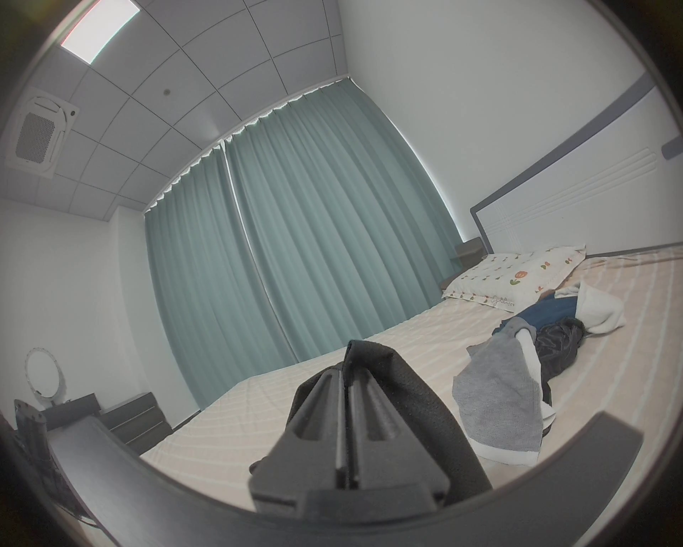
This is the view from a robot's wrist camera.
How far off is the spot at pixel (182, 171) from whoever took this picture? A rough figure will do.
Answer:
173 centimeters
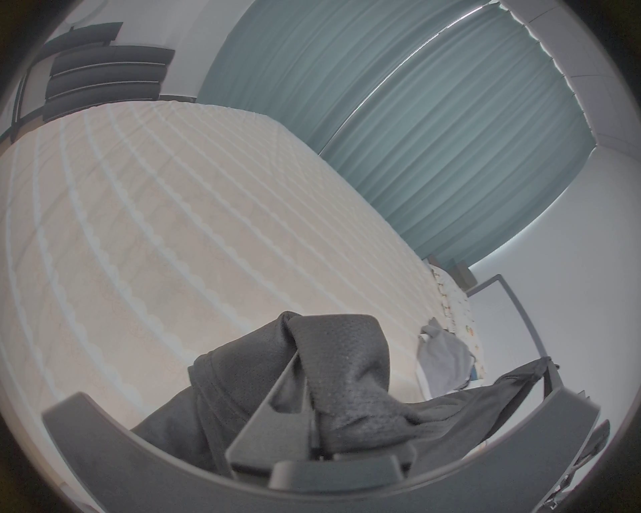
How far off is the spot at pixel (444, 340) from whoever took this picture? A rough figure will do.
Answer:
42 centimeters
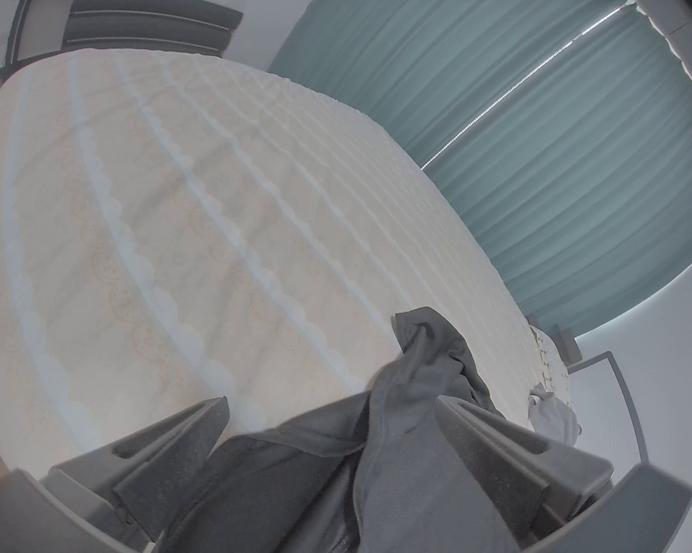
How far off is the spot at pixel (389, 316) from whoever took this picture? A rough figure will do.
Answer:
25 centimeters
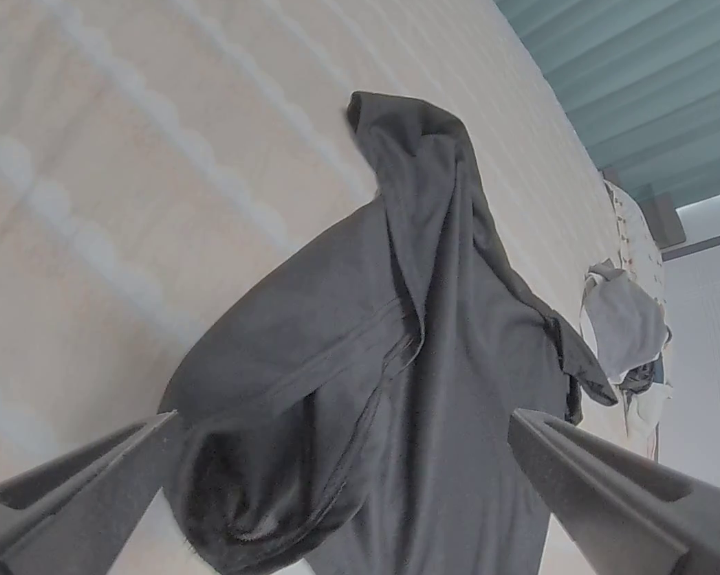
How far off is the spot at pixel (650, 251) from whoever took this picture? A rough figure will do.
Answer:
109 centimeters
